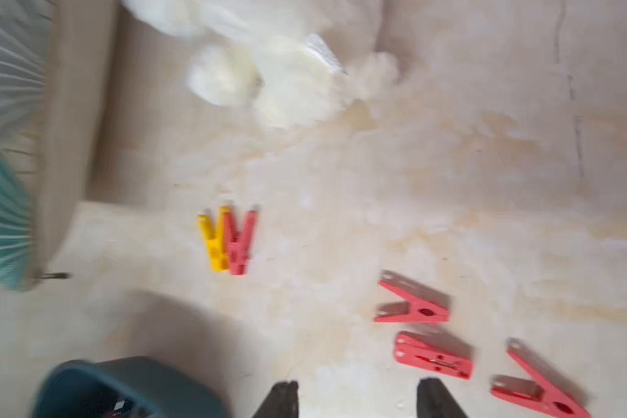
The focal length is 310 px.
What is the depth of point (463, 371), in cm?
21.1
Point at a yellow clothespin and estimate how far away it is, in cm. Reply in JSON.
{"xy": [212, 236], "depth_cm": 28.9}
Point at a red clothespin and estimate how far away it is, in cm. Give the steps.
Location: (416, 353)
Opposite edges: (394, 345), (472, 365)
Size in pixels = √((472 − 394)² + (365 − 345)²) = 81 px
Physical size ≈ 5.5 cm
Depth = focal length × physical size ÷ size in pixels = 310 × 5.5 ÷ 81 = 21.0 cm
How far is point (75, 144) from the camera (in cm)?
27.8
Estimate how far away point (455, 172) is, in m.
0.240
